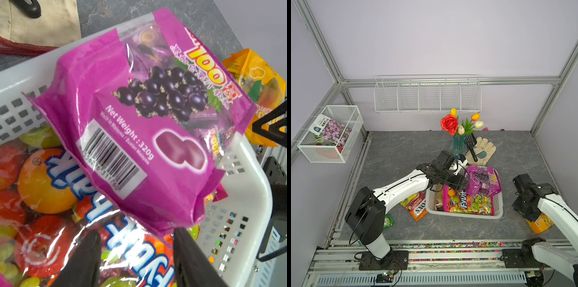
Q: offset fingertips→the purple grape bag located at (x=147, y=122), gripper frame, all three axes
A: Roughly 8 millimetres to the right, 47 millimetres up and 43 millimetres forward.
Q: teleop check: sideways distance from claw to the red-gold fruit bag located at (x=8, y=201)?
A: 89 millimetres to the left, roughly.
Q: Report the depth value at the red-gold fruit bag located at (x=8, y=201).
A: Its depth is about 120 millimetres.
